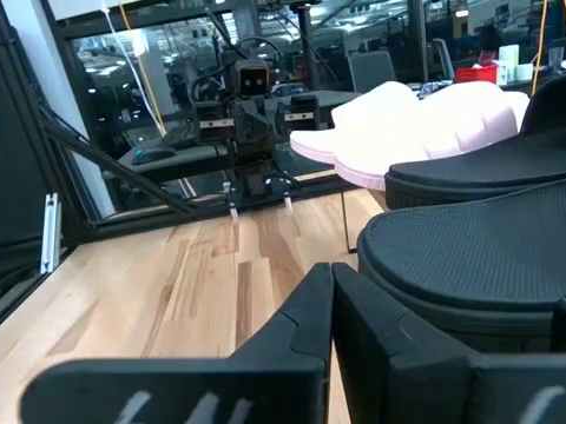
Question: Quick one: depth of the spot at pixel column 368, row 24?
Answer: about 3.659 m

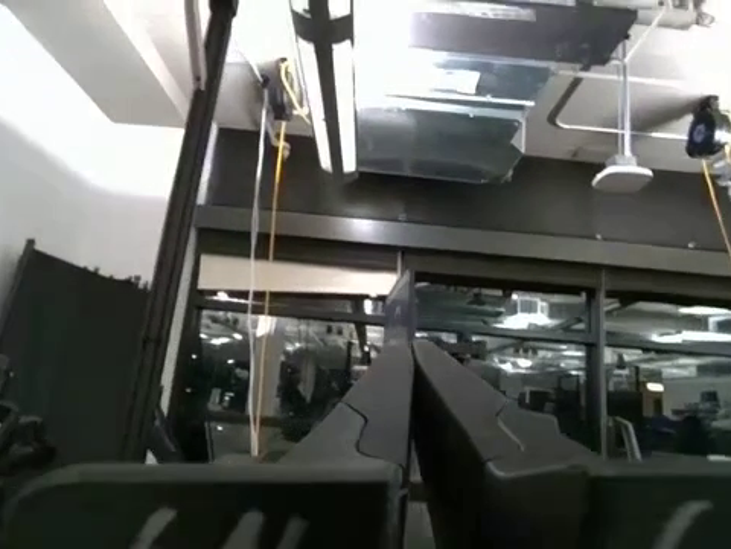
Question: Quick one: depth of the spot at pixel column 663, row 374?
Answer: about 3.904 m

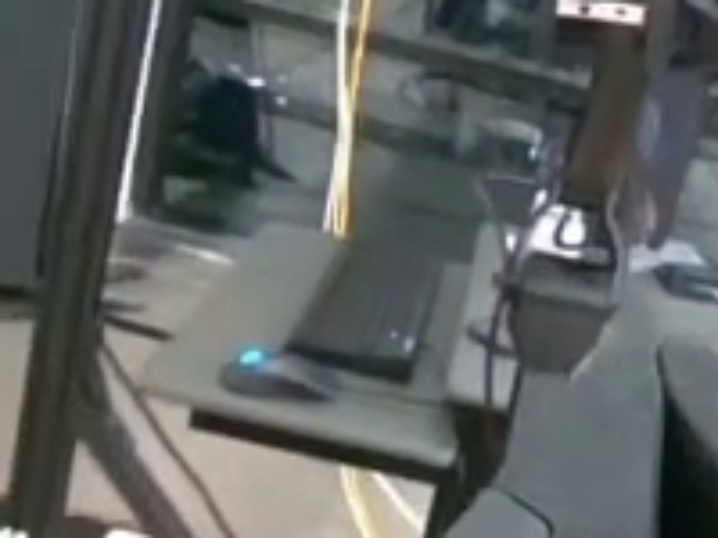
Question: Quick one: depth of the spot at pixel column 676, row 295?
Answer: about 1.692 m

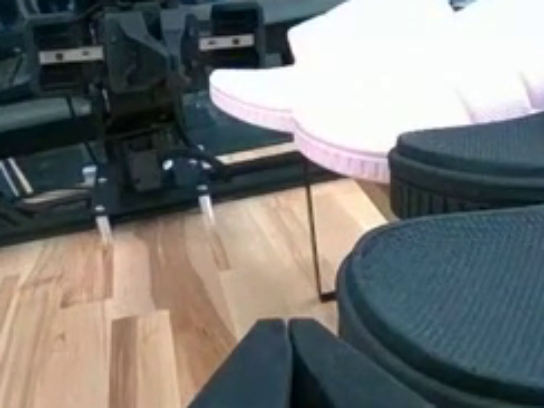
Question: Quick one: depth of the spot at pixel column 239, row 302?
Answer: about 0.543 m

